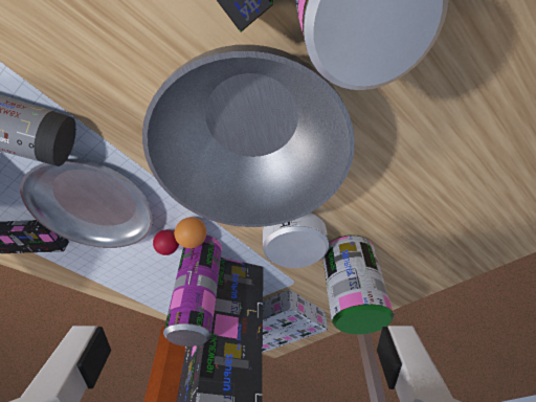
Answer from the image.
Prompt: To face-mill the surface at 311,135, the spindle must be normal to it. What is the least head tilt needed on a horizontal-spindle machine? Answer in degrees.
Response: 45°.

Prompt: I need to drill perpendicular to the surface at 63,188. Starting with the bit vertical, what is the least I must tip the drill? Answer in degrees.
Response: 0°.

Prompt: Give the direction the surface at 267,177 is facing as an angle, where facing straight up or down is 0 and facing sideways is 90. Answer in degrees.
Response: 47°.

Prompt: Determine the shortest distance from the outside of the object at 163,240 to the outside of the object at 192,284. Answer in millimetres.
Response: 7 mm.

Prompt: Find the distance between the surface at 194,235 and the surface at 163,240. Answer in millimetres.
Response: 49 mm.

